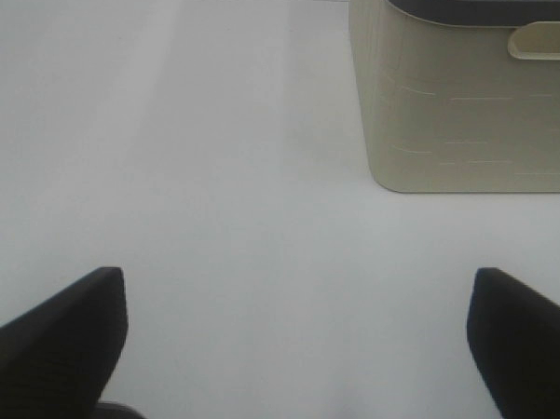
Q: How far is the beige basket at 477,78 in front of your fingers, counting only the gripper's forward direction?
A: Roughly 238 mm.
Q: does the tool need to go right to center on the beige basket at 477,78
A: Yes.
